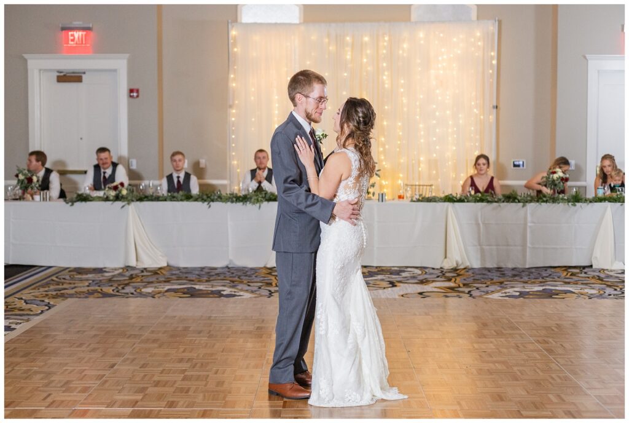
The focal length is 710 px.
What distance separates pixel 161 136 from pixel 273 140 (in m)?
7.43

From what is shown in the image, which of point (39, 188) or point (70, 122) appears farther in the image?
point (70, 122)

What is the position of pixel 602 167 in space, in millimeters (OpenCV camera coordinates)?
(3604, -549, 8820)

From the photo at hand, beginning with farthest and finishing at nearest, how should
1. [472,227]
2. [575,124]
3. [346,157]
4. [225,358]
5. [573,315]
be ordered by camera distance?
[575,124]
[472,227]
[573,315]
[225,358]
[346,157]

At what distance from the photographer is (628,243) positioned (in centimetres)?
275

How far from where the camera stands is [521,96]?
1038 cm

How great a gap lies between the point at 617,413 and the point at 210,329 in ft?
9.17

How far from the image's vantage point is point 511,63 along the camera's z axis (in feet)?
34.0

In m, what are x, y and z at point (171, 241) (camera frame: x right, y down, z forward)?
(-1.62, 0.34, 7.98)

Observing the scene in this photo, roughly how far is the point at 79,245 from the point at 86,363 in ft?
13.2

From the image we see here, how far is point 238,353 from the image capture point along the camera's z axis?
173 inches

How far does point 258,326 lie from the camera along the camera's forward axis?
16.9 ft

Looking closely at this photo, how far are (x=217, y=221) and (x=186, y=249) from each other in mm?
484

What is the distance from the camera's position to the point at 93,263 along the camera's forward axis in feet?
26.0

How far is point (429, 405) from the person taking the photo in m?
3.39

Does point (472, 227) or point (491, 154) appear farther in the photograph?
point (491, 154)

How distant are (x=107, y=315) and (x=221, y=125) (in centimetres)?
545

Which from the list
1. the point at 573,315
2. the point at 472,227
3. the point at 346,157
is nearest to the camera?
the point at 346,157

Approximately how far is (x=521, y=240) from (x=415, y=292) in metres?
1.98

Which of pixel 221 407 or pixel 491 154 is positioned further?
pixel 491 154

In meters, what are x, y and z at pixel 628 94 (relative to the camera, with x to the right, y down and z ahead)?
(1.19, -0.44, 2.68)

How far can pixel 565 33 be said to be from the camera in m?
10.2

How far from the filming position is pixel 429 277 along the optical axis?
730 centimetres
